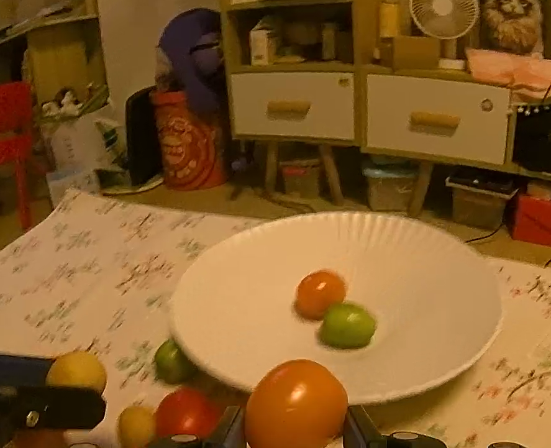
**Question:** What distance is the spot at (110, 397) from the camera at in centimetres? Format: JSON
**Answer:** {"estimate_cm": 26.4}

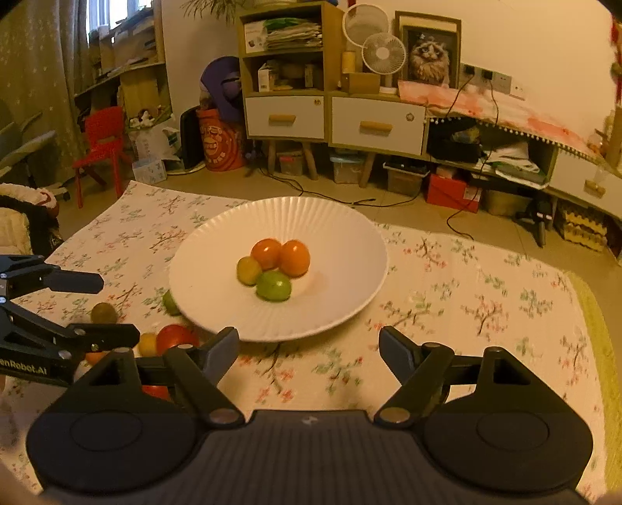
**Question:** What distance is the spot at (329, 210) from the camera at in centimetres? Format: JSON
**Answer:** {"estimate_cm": 33.2}

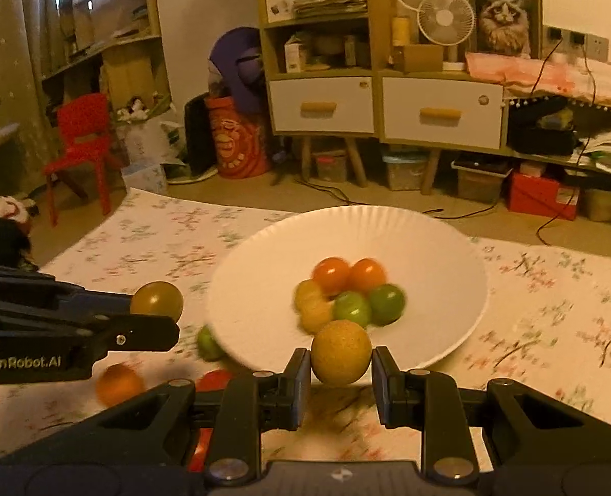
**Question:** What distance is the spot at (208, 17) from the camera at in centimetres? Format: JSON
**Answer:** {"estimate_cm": 146.4}

